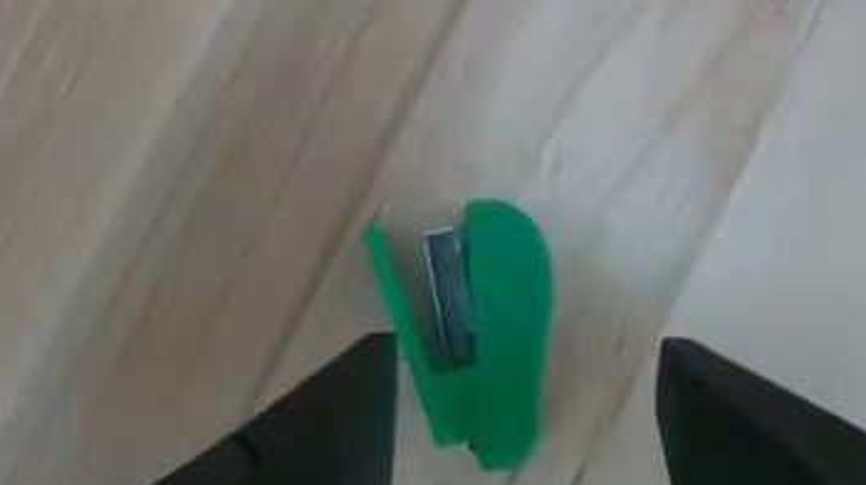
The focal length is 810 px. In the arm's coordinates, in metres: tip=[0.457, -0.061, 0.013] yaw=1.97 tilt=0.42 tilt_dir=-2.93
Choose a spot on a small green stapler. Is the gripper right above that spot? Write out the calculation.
Small green stapler: pixel (471, 327)
Where the gripper would land: (521, 360)
Error right in the image ~ -0.007 m
Error up in the image ~ 0.005 m
Image right, in the arm's axes = (cos(yaw), sin(yaw)) = (cos(1.97), sin(1.97)) = (-0.389, 0.921)
Image up, in the arm's axes = (-sin(yaw), cos(yaw)) = (-0.921, -0.389)
Move = error right * image right + error up * image up = -0.007 * (-0.389, 0.921) + 0.005 * (-0.921, -0.389) = (-0.002, -0.008) m
Target = tip + move = (0.457, -0.061) + (-0.002, -0.008) = (0.455, -0.069) m
Length of the move = sqrt((-0.002)**2 + (-0.008)**2) = 0.008 m
Lined up (within 0.02 m)? 0.008 < 0.02, so yes
